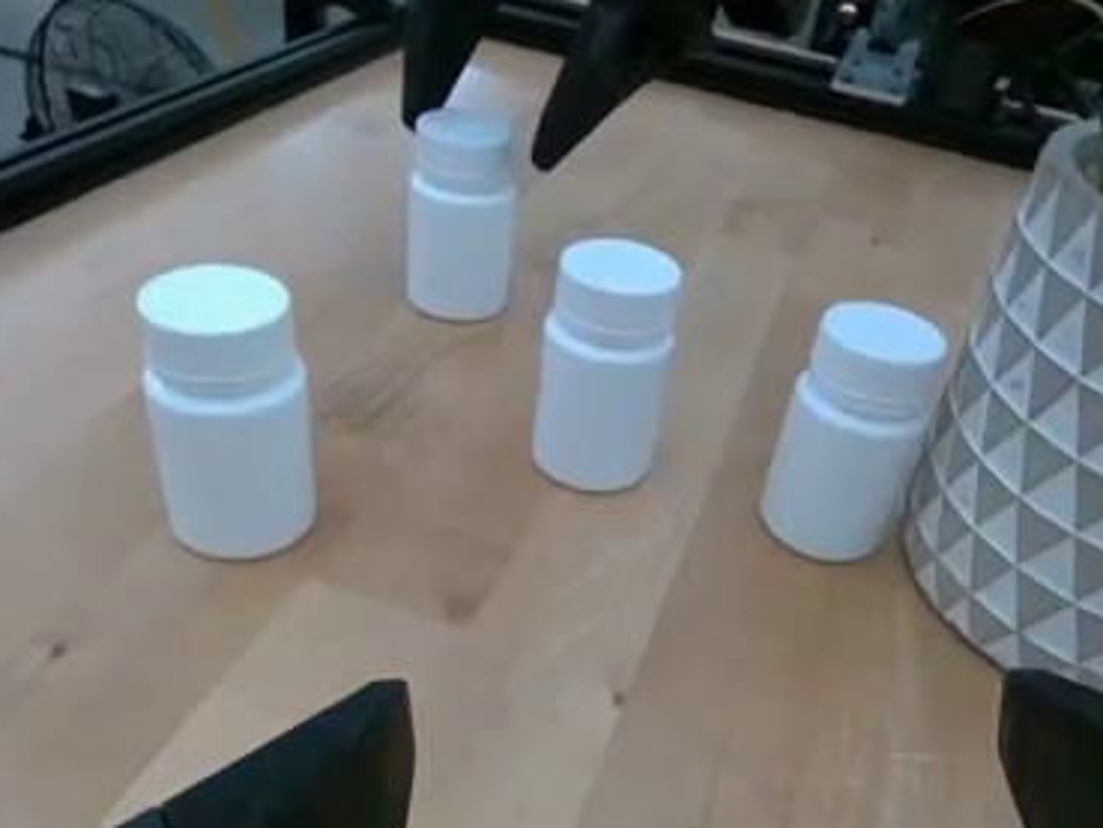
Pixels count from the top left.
In this image, the depth of the bottle at column 228, row 405 is roughly 23.6 cm.
To fit around the bottle at column 228, row 405, the fingers should spread 3.7 cm.
Tip to tip, the bottle at column 228, row 405 measures about 7.7 cm.
